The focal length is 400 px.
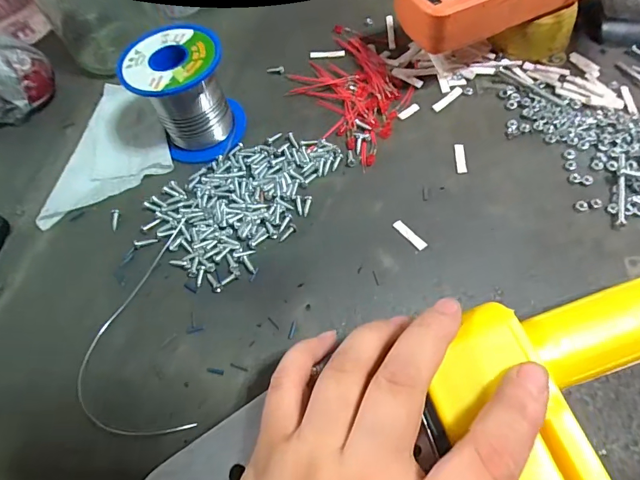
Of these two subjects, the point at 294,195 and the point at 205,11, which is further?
the point at 205,11

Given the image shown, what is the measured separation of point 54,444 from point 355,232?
0.197 metres

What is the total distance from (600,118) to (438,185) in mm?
128

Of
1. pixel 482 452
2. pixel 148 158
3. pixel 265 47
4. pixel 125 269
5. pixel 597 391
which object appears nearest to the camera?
pixel 482 452

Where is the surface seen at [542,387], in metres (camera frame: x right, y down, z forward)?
(0.083, 0.055, 0.149)

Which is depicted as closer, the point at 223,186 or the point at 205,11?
the point at 223,186

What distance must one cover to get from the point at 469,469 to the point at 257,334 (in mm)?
130

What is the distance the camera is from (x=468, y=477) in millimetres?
128

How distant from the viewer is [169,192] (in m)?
0.274

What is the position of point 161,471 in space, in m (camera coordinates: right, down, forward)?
(-0.073, 0.107, 0.185)

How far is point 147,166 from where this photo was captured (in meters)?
0.286

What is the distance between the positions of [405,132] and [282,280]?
0.143 m

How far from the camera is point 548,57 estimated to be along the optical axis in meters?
0.307

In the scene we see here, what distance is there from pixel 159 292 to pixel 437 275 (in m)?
0.168

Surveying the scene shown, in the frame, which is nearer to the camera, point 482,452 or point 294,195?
point 482,452

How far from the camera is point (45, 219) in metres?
0.271

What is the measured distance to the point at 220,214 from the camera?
0.860 ft

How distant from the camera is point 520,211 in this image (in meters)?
0.255

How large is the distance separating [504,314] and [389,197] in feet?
0.379

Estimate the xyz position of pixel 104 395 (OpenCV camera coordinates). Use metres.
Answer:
(-0.114, 0.082, 0.211)

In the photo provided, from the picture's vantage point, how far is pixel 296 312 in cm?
23.2

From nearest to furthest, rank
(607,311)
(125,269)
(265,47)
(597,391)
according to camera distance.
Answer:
(607,311) → (597,391) → (125,269) → (265,47)

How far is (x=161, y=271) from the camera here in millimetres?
249
